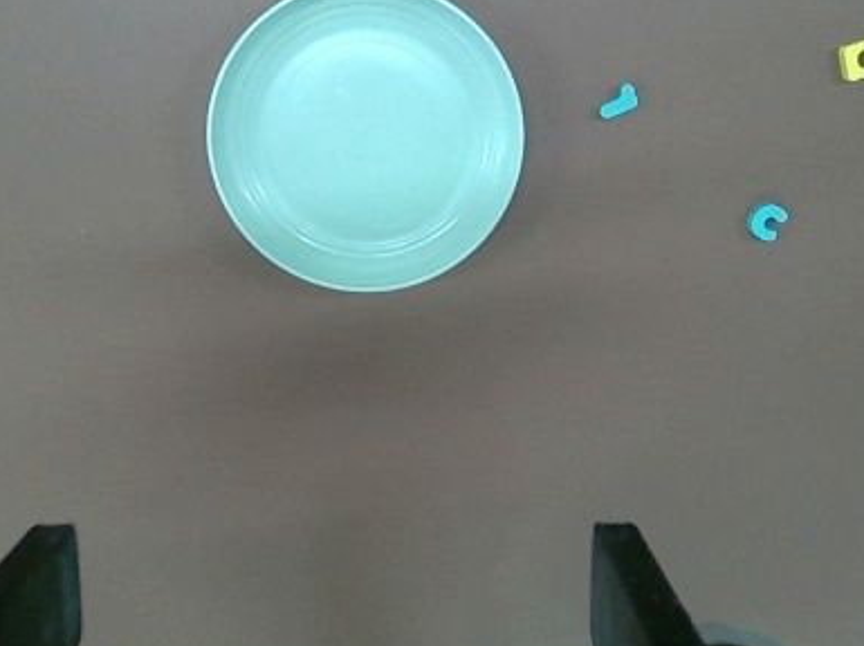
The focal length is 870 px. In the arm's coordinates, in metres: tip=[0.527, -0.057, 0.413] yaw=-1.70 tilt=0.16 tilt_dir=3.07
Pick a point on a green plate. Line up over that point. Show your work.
Green plate: pixel (364, 120)
Where the gripper would land: (370, 156)
Error right in the image ≈ -0.003 m
Error up in the image ≈ 0.024 m
Image right, in the arm's axes = (cos(yaw), sin(yaw)) = (cos(-1.70), sin(-1.70)) = (-0.129, -0.992)
Image up, in the arm's axes = (-sin(yaw), cos(yaw)) = (0.992, -0.129)
Move = error right · image right + error up · image up = -0.003 · (-0.129, -0.992) + 0.024 · (0.992, -0.129) = (0.024, 0.000) m
New position = tip + move = (0.527, -0.057) + (0.024, 0.000) = (0.551, -0.057) m
Distance to move = √(0.024² + 0.000²) = 0.024 m
Lined up to begin with (within 0.02 m)? 0.024 ≥ 0.02, so no
